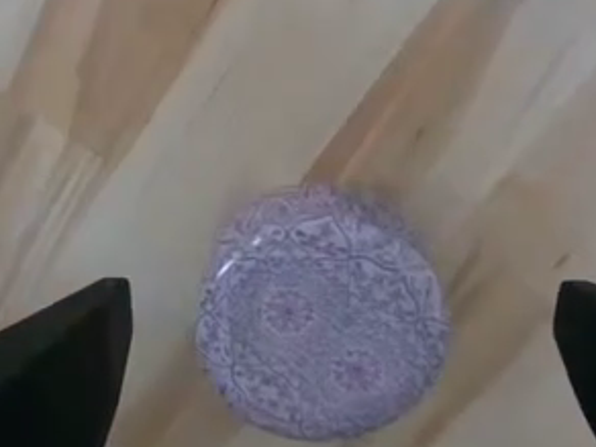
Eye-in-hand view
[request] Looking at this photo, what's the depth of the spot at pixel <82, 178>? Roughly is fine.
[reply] roughly 18 centimeters
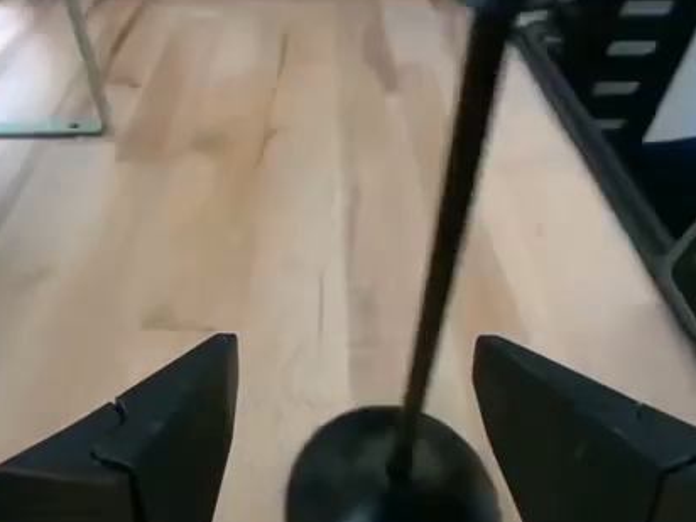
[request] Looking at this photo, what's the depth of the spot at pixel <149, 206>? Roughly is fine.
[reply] roughly 35 centimeters
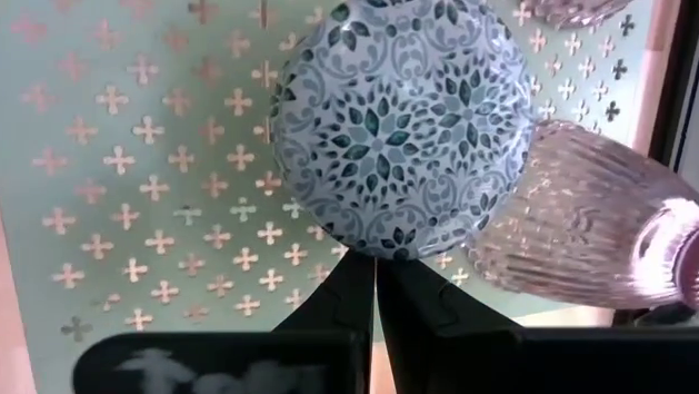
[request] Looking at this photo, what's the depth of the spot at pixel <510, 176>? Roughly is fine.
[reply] roughly 9 centimeters
